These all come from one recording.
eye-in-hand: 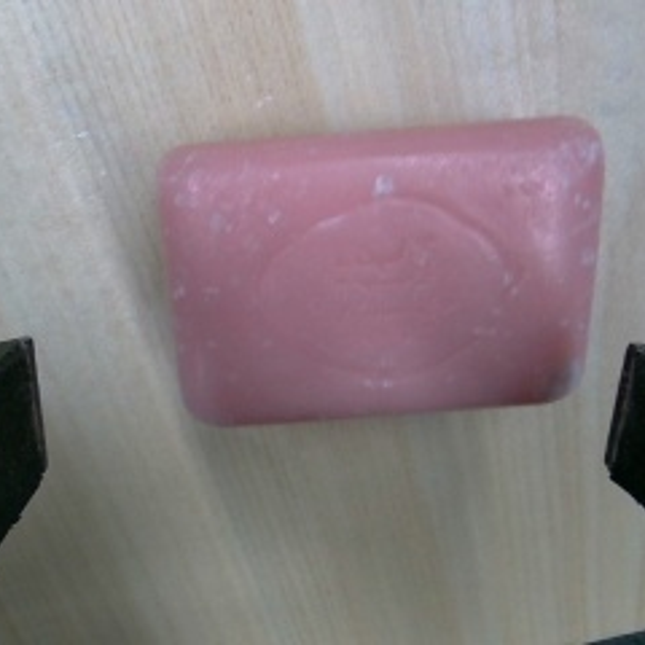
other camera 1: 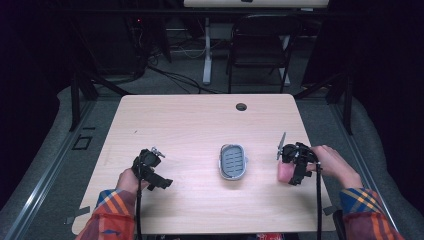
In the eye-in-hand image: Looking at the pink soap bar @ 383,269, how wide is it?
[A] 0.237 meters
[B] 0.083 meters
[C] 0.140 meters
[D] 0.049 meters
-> [D]
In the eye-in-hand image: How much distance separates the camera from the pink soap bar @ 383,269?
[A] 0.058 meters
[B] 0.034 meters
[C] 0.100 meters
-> [C]
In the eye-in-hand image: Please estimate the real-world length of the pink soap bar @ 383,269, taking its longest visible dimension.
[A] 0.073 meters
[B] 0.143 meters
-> [A]
